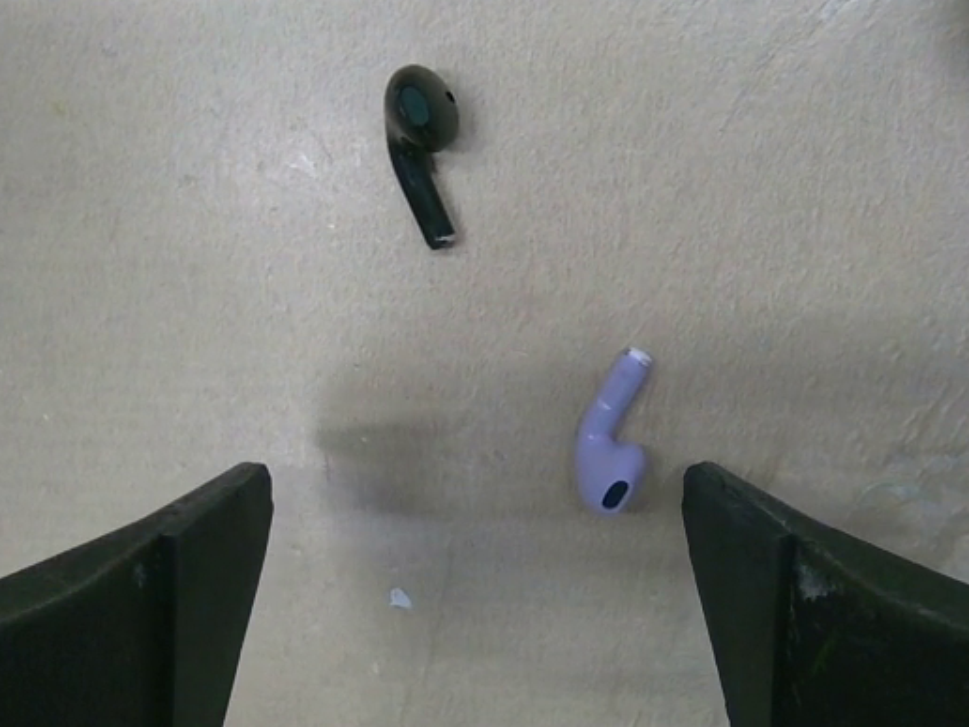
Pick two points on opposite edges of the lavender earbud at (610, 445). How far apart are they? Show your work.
Physical span ~ 3.3 cm
Endpoints: (606, 514), (617, 360)
Apparent span = sqrt((617 - 606)**2 + (514 - 360)**2) = 154 px
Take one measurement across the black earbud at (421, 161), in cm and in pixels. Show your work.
Physical span ~ 3.0 cm
Endpoints: (421, 66), (421, 232)
Apparent span = 232 - 66 = 166 px
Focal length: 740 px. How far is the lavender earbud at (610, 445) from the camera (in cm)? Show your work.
Depth = focal length * physical span / apparent span = 740 * 3.3 / 154 = 15.9 cm
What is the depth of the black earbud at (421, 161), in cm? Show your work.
Depth = focal length * physical span / apparent span = 740 * 3.0 / 166 = 13.4 cm
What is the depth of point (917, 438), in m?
0.142
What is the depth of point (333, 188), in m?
0.148
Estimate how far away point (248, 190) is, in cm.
15.2
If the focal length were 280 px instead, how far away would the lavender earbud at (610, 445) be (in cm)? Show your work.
Depth = focal length * physical span / apparent span = 280 * 3.3 / 154 = 6.0 cm
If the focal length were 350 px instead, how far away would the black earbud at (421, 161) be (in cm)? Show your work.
Depth = focal length * physical span / apparent span = 350 * 3.0 / 166 = 6.3 cm
